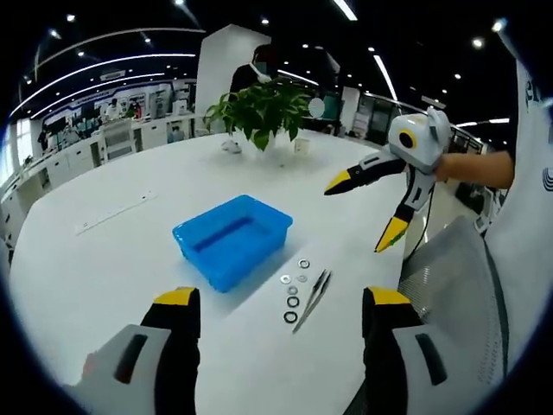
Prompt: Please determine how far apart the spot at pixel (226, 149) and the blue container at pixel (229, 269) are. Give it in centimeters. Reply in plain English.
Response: From the spot at pixel (226, 149) to the blue container at pixel (229, 269) it is 70.7 centimetres.

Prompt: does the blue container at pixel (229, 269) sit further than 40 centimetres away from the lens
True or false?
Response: False

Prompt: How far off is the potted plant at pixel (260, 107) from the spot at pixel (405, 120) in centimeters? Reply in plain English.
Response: The segment joining the spot at pixel (405, 120) and the potted plant at pixel (260, 107) has a length of 47.4 centimetres.

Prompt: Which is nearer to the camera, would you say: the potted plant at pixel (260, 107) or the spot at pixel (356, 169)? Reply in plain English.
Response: Comparing the potted plant at pixel (260, 107) and the spot at pixel (356, 169), the smaller distance from the camera belongs to the spot at pixel (356, 169).

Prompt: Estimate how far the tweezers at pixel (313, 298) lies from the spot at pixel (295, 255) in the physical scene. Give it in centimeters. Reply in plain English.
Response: The real-world distance between the spot at pixel (295, 255) and the tweezers at pixel (313, 298) is approximately 8.9 centimetres.

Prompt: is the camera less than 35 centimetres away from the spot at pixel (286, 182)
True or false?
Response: False

